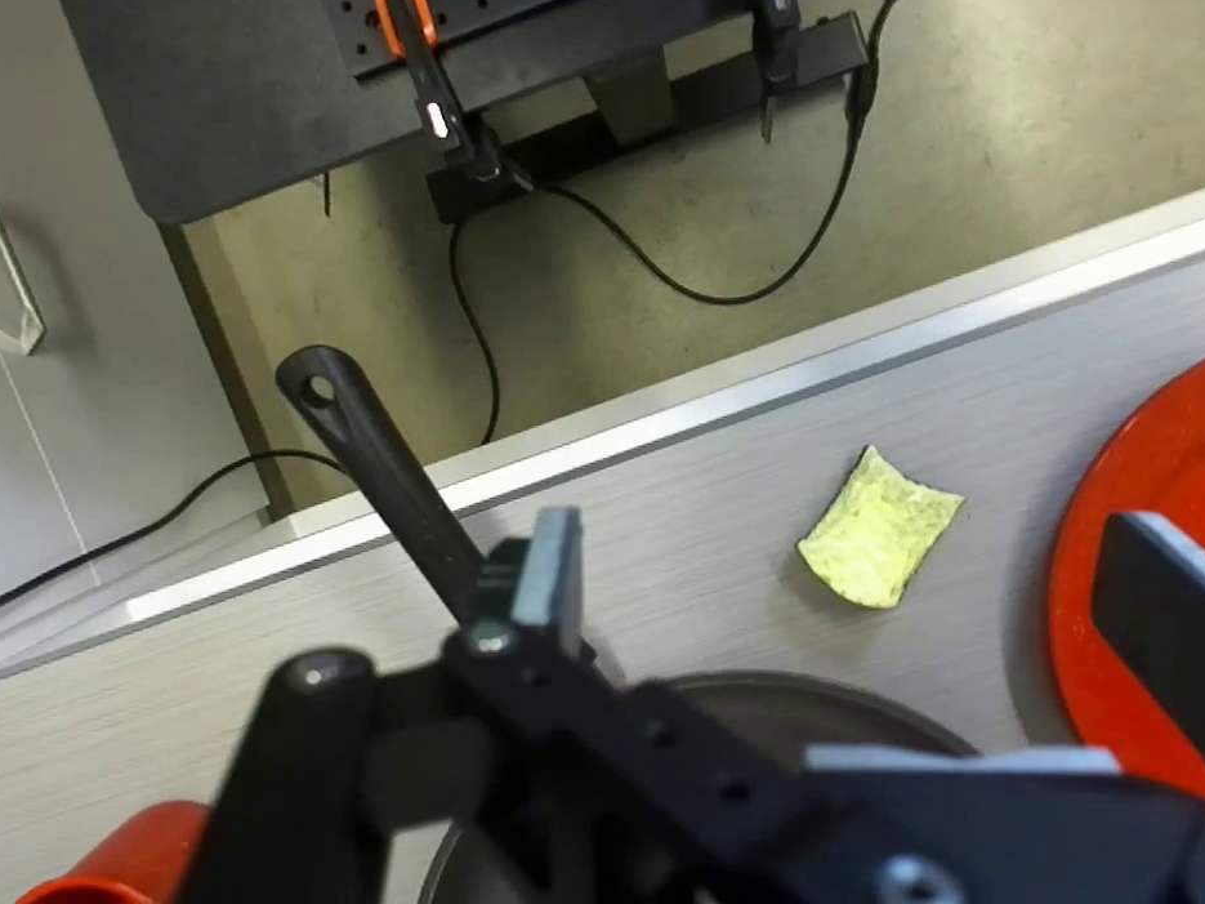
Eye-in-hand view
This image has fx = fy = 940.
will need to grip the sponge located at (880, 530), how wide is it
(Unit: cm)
I'd put it at 5.1 centimetres.

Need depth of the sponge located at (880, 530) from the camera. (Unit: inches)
17.4 inches from the camera.

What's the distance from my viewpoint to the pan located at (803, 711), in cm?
It's 46.3 centimetres away.

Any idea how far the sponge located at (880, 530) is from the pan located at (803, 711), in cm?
I get 9.9 centimetres.

